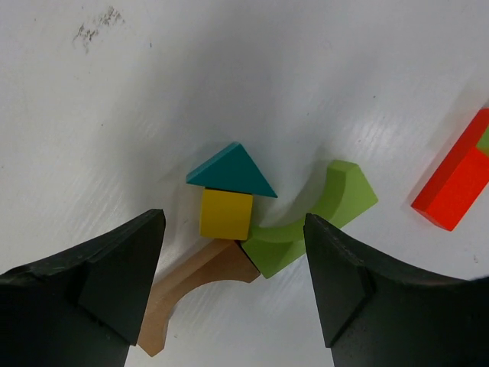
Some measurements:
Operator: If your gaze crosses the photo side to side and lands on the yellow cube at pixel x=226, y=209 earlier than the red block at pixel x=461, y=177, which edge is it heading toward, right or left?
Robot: Right.
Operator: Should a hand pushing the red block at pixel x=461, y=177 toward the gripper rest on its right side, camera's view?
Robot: Yes.
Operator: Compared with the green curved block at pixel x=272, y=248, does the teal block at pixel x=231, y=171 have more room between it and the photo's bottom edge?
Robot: Yes.
